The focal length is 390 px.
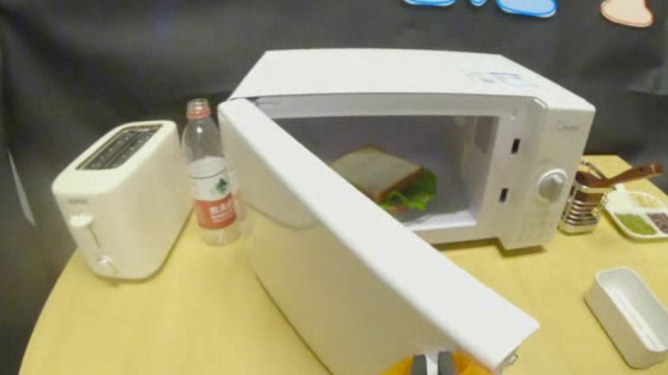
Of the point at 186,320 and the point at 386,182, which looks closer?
the point at 186,320

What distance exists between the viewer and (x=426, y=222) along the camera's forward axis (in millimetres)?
560

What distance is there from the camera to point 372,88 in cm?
42.1

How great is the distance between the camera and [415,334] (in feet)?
0.498

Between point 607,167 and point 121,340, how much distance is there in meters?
1.066

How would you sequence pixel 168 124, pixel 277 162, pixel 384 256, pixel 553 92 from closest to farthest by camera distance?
pixel 384 256, pixel 277 162, pixel 553 92, pixel 168 124

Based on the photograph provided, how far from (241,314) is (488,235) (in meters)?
0.388

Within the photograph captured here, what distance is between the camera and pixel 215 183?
0.552 meters

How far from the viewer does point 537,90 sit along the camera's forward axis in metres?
0.439

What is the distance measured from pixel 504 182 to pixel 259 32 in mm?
547

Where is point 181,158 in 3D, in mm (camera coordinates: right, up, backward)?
(-269, 55, -634)

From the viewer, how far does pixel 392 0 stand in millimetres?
679

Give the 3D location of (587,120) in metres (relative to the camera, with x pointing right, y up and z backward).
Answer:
(0.317, 0.101, -0.404)

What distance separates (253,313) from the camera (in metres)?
0.468

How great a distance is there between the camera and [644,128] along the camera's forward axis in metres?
0.786

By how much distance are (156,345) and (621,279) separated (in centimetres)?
64.7

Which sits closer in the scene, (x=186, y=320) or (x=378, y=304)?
(x=378, y=304)

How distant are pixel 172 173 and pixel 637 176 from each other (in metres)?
0.728

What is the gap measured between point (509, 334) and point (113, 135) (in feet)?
2.123

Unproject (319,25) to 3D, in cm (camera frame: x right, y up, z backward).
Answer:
(-4.3, 35.6, -69.4)

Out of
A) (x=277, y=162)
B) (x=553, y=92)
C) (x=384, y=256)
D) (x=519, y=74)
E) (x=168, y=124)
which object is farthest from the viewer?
(x=168, y=124)

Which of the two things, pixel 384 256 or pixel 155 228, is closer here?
pixel 384 256

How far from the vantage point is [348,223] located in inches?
7.55
